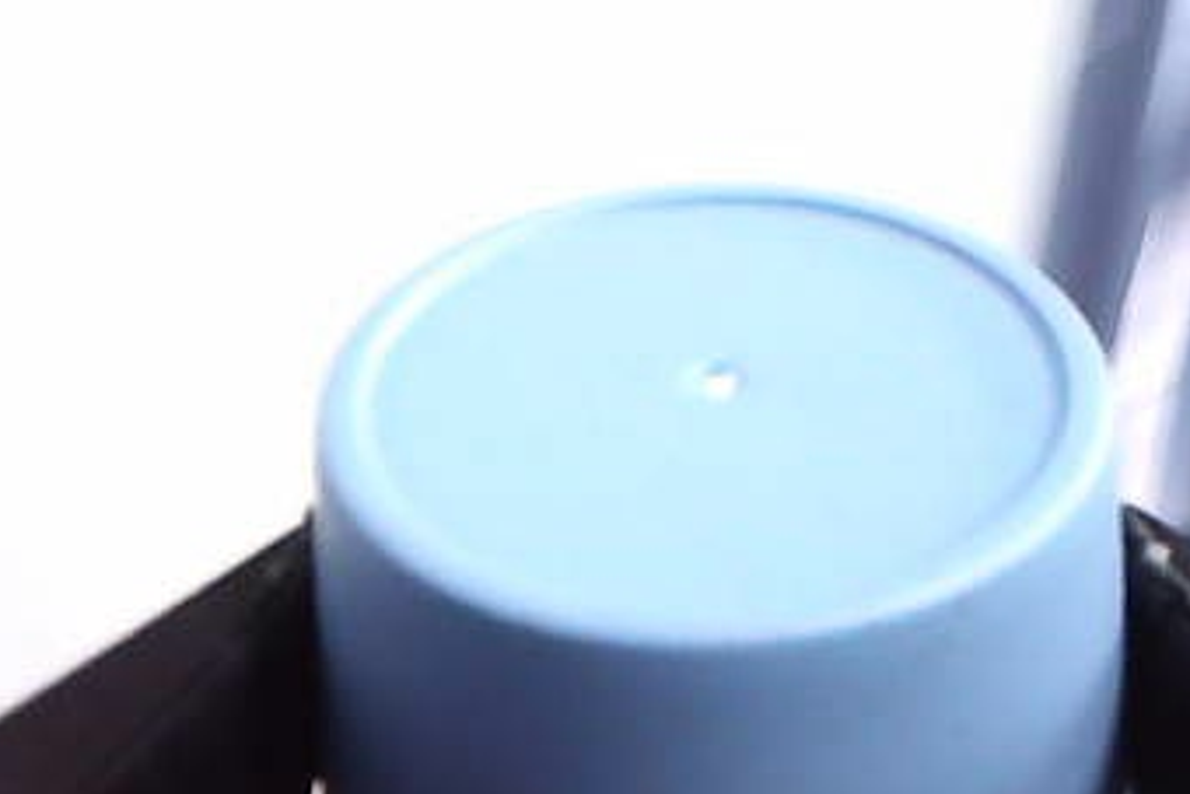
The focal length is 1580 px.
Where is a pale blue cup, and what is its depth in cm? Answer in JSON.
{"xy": [726, 596], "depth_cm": 9.4}
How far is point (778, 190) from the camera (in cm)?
12.6
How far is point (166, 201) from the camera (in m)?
0.710
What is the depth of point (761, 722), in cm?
9.3
